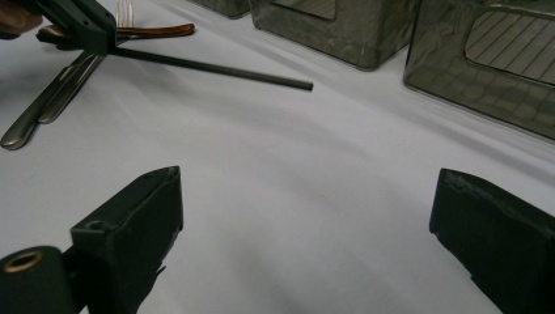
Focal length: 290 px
Measured from the camera, the spot at [520, 29] is 229 millimeters away.
The distance of the spot at [187, 179] from the spot at [71, 69] is about 205 millimeters.
Between the spot at [71, 69] and the spot at [77, 191], the nearer to the camera turns out to be the spot at [77, 191].
The camera sees the spot at [113, 22] at a depth of 196 millimeters.
The spot at [356, 237] lies at roughly 135 millimeters from the camera.
